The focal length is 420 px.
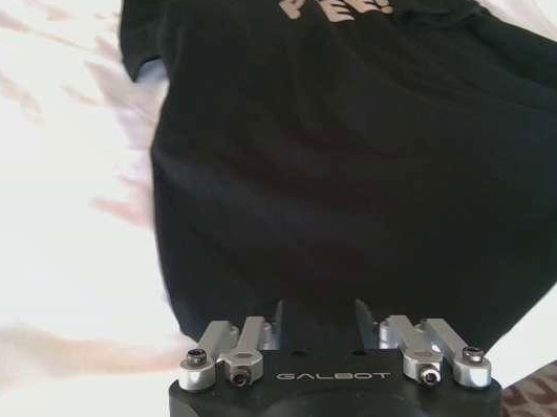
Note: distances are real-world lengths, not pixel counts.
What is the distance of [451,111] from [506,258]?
6.01 inches

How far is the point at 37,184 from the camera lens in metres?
0.34

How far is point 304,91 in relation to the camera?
1.357ft

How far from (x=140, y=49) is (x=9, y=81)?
0.406 feet

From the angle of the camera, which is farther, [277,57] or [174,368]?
[277,57]

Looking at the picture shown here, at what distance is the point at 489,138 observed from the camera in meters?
0.38

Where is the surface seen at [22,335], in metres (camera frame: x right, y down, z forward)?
(-0.168, 0.084, 0.275)

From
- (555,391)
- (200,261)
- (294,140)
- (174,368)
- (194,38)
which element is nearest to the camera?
(174,368)

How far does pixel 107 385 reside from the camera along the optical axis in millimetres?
263

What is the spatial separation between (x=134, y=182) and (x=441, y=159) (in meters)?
0.27

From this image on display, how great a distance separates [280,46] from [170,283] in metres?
0.29

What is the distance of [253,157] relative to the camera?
14.22 inches

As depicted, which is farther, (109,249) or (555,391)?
(555,391)

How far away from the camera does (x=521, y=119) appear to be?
39.2 cm

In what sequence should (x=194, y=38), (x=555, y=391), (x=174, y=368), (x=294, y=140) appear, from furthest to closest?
(x=555, y=391)
(x=194, y=38)
(x=294, y=140)
(x=174, y=368)

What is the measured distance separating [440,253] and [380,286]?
5.8 centimetres

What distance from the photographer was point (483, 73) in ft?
1.46

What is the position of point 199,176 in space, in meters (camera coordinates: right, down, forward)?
(-0.065, -0.026, 0.346)

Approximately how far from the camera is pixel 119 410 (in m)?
0.26

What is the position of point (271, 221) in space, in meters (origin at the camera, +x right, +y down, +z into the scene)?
(-0.005, 0.010, 0.325)

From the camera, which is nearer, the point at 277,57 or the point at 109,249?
the point at 109,249

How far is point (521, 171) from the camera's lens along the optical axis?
1.191 ft

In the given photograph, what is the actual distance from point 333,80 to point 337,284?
226mm
